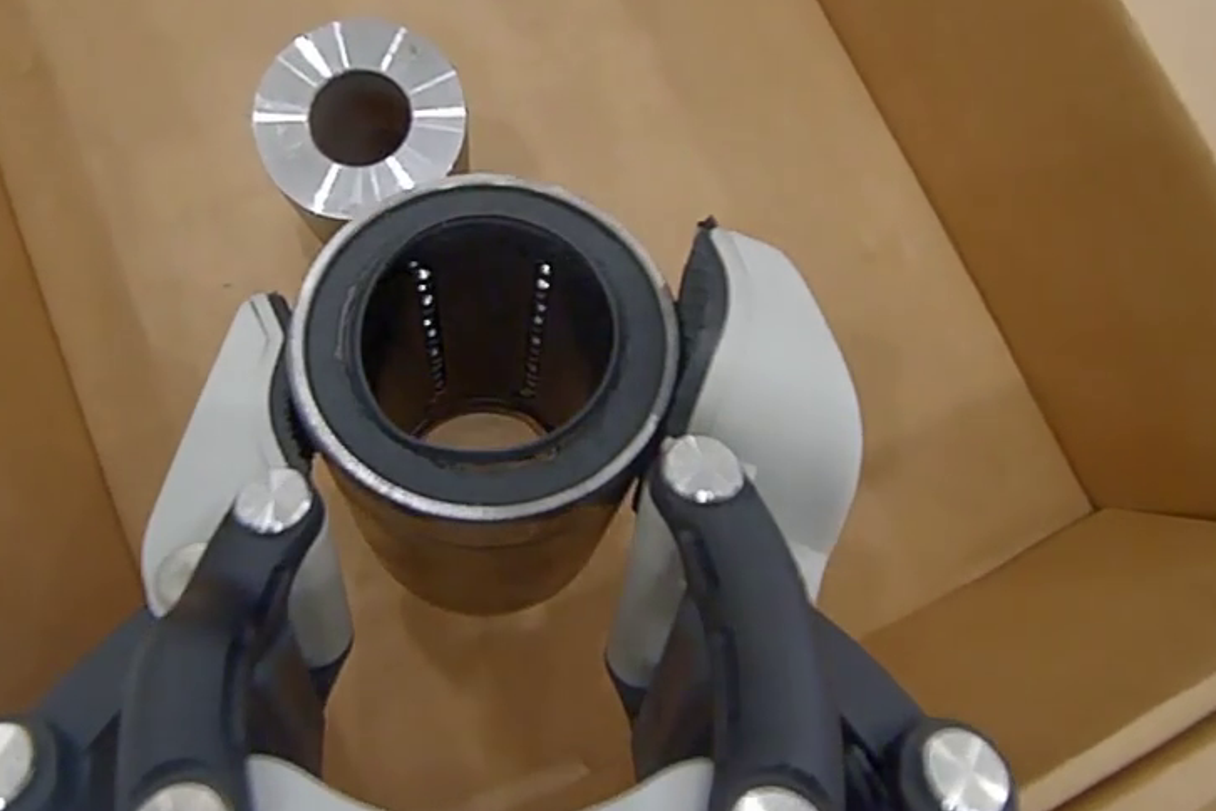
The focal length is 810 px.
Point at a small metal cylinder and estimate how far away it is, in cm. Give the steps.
Pixel: (360, 109)
Edges: (261, 160), (453, 68)
Size in pixels = sqrt((453 - 261)^2 + (160 - 68)^2) = 213 px
Real size ≈ 3.6 cm
Depth = focal length * real size / size in pixels = 810 * 3.6 / 213 = 13.7 cm
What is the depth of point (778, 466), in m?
0.097
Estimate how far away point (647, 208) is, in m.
0.188
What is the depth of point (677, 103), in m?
0.193
